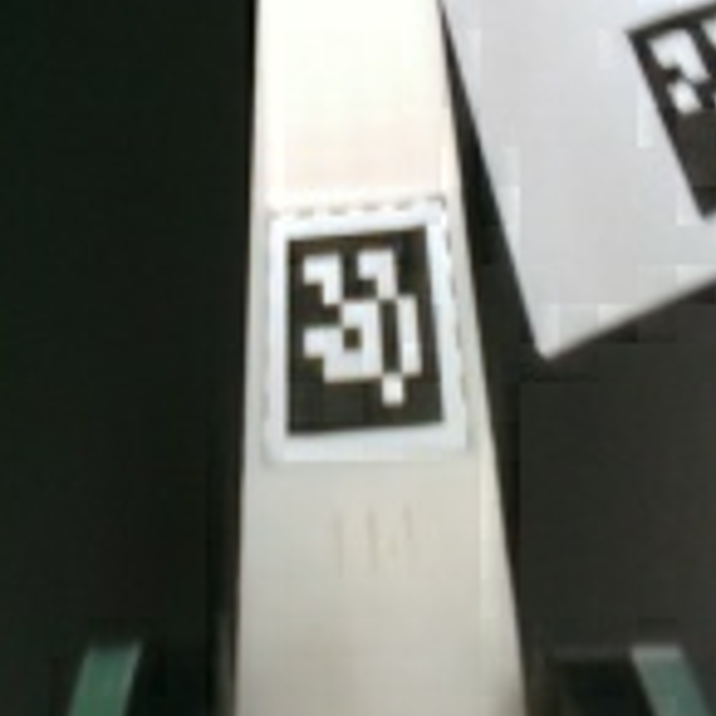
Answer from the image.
The spot at pixel [159, 625] sits 192 millimeters from the camera.
The spot at pixel [576, 380] sits 208 millimeters from the camera.
The spot at pixel [669, 134] sits 234 millimeters from the camera.
The spot at pixel [36, 620] sits 195 millimeters from the camera.
The spot at pixel [203, 404] sits 213 millimeters from the camera.
The spot at pixel [46, 546] sits 201 millimeters from the camera.
